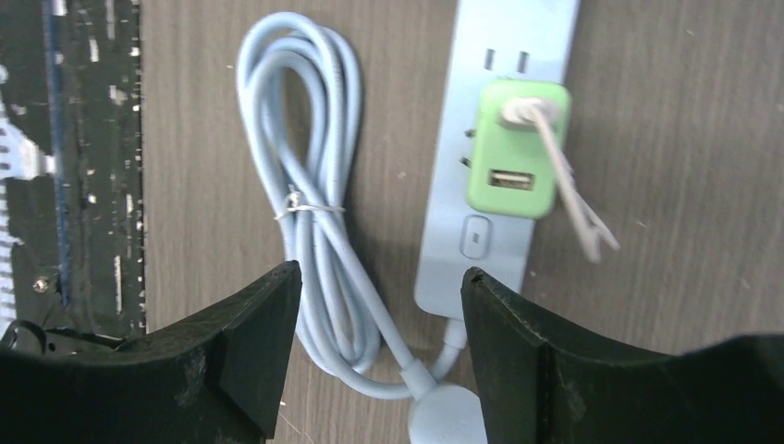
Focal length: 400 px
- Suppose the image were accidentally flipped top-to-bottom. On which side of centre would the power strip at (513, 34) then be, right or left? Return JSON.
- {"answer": "right"}
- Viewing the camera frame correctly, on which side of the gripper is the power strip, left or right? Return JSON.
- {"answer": "right"}
